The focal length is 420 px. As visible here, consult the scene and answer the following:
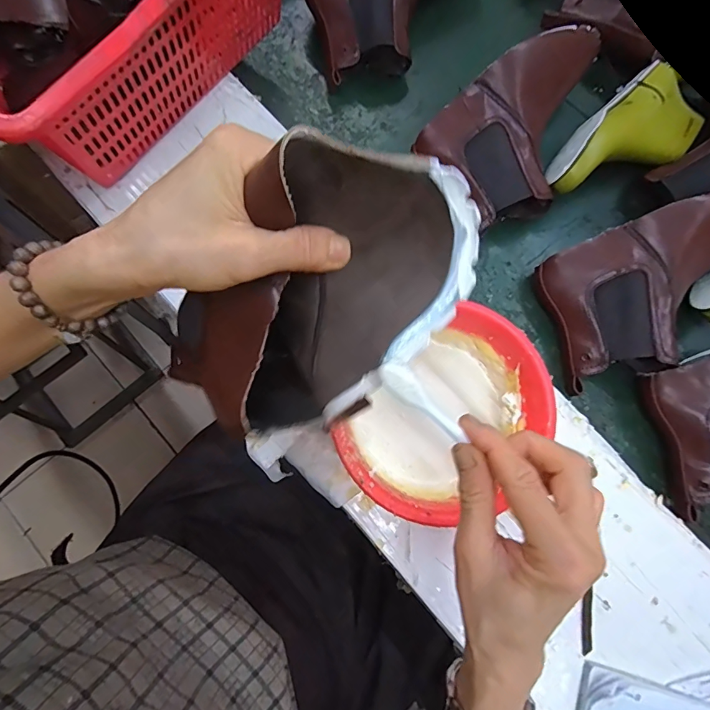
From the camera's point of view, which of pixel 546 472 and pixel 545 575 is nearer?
pixel 545 575

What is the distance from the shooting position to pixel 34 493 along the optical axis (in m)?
1.14

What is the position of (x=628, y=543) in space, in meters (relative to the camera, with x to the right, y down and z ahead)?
(0.269, 0.185, 0.418)

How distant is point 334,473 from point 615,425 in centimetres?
31.7

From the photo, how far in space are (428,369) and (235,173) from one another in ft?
0.94

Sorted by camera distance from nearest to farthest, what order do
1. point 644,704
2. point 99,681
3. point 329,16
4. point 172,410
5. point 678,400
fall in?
point 99,681, point 644,704, point 678,400, point 329,16, point 172,410

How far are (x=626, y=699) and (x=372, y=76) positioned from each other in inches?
28.46

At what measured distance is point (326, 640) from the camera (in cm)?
40.2

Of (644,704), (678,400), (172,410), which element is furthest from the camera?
(172,410)

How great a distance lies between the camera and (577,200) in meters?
0.54

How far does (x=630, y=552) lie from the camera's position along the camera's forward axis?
16.36 inches

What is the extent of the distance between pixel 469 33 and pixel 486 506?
25.46 inches

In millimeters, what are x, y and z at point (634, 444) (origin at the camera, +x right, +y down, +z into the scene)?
(307, 98, 465)

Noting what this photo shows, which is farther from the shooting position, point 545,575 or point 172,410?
point 172,410

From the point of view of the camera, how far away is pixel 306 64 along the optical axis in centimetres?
56.9

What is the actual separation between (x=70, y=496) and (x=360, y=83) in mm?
1265

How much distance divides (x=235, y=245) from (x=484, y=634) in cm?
24.4

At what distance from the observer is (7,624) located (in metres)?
0.20

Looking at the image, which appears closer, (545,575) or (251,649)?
(545,575)

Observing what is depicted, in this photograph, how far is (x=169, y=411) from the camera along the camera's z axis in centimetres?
120.1

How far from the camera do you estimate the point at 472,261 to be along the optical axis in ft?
0.80

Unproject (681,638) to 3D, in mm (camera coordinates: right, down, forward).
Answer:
(308, 268, 402)

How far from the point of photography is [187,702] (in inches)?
8.86
